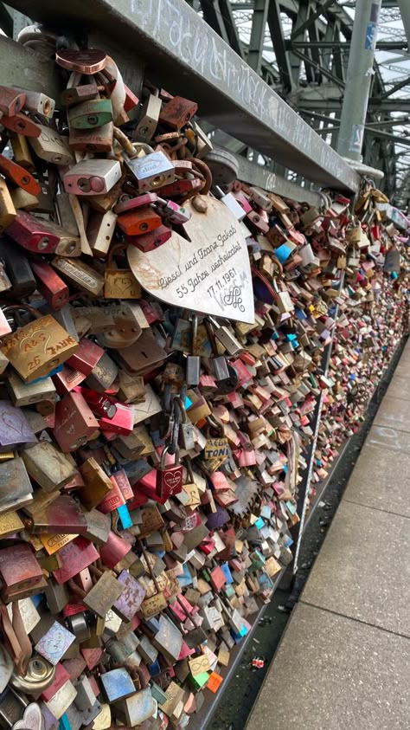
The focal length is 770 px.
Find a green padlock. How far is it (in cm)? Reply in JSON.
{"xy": [90, 113], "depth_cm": 72.7}
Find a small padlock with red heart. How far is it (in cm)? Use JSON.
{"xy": [169, 477], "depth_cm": 98.2}
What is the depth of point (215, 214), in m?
0.94
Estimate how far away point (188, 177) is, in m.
0.85
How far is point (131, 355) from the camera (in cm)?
87.4
